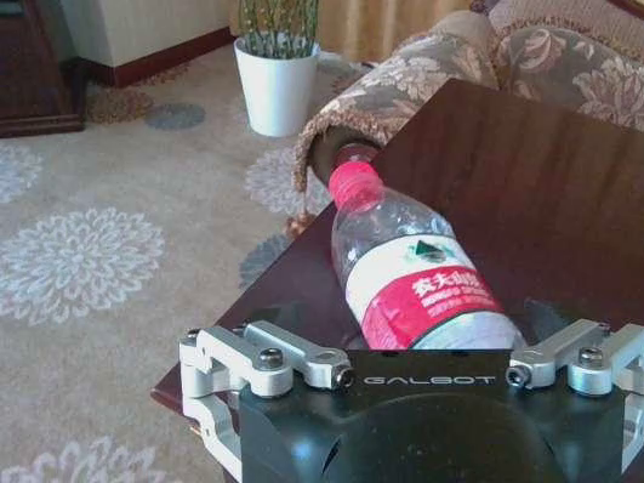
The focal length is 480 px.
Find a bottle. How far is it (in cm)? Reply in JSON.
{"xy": [416, 294], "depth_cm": 21.2}
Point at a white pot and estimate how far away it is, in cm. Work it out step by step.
Location: (275, 85)
Edge pixels: (243, 86), (312, 91)
Apparent size = √((312 − 243)² + (91 − 86)²) = 69 px
True size ≈ 27.1 cm
Distance from the camera = focal length × true size / apparent size = 480 × 27.1 / 69 = 188.5 cm
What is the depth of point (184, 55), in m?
2.446
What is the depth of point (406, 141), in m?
0.448
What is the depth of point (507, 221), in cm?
37.0
